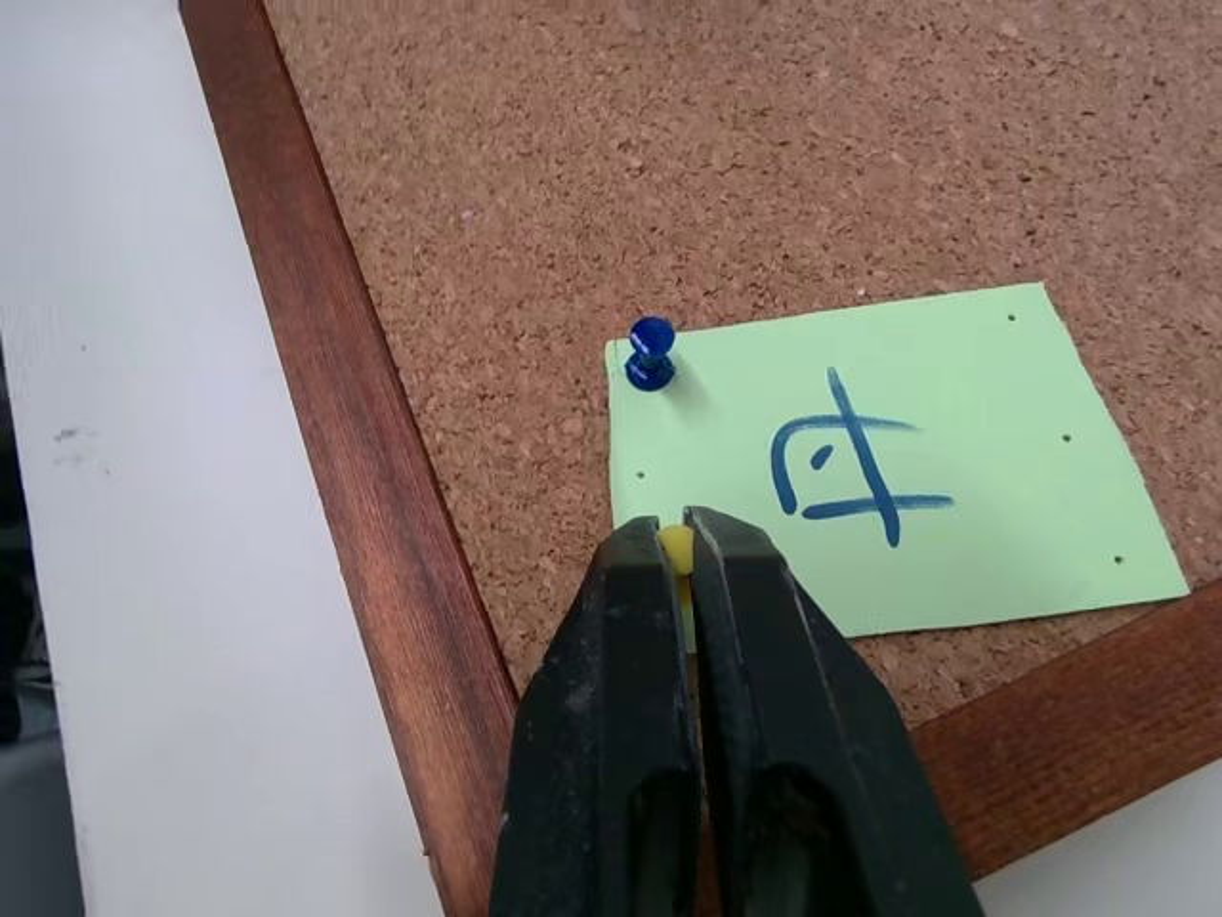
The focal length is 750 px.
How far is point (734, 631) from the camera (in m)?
0.072
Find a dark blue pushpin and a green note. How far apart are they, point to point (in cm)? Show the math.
Dark blue pushpin: pixel (652, 339), depth ≈ 11.3 cm
Green note: pixel (927, 449), depth ≈ 11.3 cm
Offset in the image plane ≈ 4.5 cm
Depth offset = 11.3 - 11.3 = 0.0 cm
Straight-line distance = √(offset in the image plane² + depth offset²) = √(4.5² + 0.0²) = 4.5 cm
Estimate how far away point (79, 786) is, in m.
0.118
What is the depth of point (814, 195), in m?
0.134
